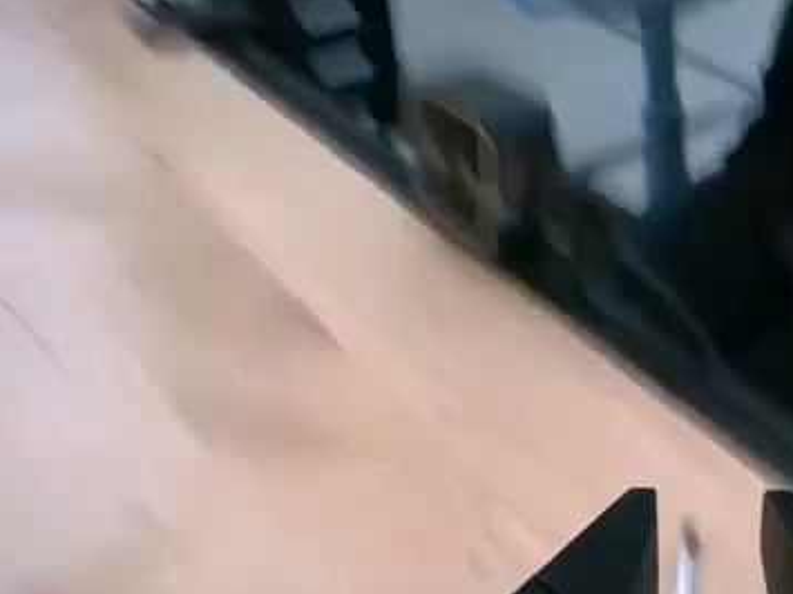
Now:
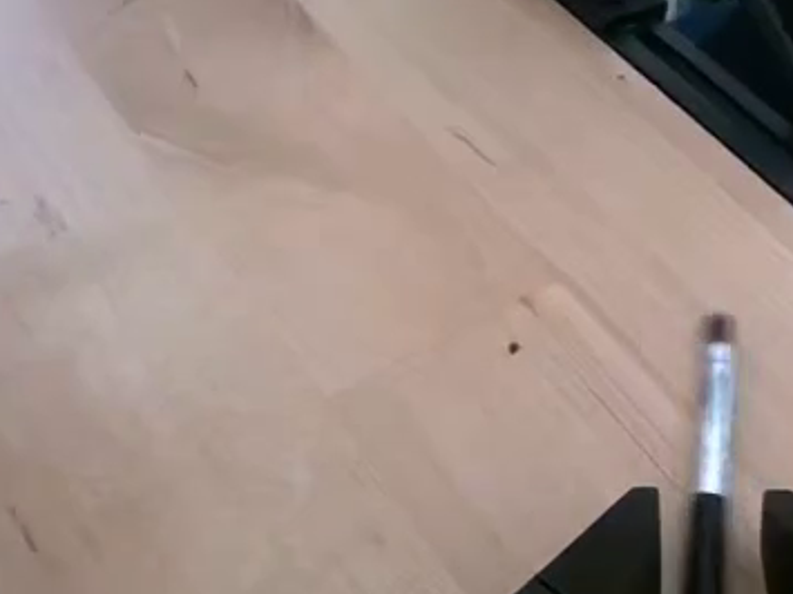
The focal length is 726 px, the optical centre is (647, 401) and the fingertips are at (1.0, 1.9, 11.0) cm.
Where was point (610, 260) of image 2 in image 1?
[552, 493]
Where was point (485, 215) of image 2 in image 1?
[455, 469]
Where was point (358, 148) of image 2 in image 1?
[357, 424]
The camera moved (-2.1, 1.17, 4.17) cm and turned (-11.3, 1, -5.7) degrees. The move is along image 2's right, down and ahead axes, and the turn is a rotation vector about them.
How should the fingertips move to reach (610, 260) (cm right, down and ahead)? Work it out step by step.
Match in image 1: (552, 493)
Lens distortion: small
With the camera's turn undone = (552, 493) rotated by (11.3, -1, 5.7) degrees = (538, 339)
Disparity in y = 339 − 260 = 79 px
Pixels from centre = 339 − 401 = -62 px
Depth = (focal length × move down − pixels from centre × move ahead) ÷ disparity = (726 × 1.17 − (-62) × 4.17) ÷ 79 = (849.42 − (-258.54)) ÷ 79 = 1107.96 ÷ 79 = 14.0 cm
Right of the camera = (x − centre x) × depth ÷ focal length = (610 − 647) × 14.0 ÷ 726 = -0.7 cm
Down from the camera = (y − centre y) × depth ÷ focal length = (260 − 401) × 14.0 ÷ 726 = -2.7 cm
From the fingertips = (right, down, depth) − fingertips = (-0.7, -2.7, 14.0) − (1.0, 1.9, 11.0) = (-1.7, -4.6, 3.0) cm
Between the fingers? no
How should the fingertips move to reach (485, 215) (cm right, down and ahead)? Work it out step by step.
Match in image 1: (455, 469)
Lens distortion: small
With the camera's turn undone = (455, 469) rotated by (11.3, -1, 5.7) degrees = (442, 305)
Disparity in y = 305 − 215 = 90 px
Pixels from centre = 305 − 401 = -96 px
Depth = (focal length × move down − pixels from centre × move ahead) ÷ disparity = (726 × 1.17 − (-96) × 4.17) ÷ 90 = (849.42 − (-400.32)) ÷ 90 = 1249.74 ÷ 90 = 13.9 cm
Right of the camera = (x − centre x) × depth ÷ focal length = (485 − 647) × 13.9 ÷ 726 = -3.1 cm
Down from the camera = (y − centre y) × depth ÷ focal length = (215 − 401) × 13.9 ÷ 726 = -3.6 cm
From the fingertips = (right, down, depth) − fingertips = (-3.1, -3.6, 13.9) − (1.0, 1.9, 11.0) = (-4.1, -5.5, 2.9) cm
Between the fingers? no
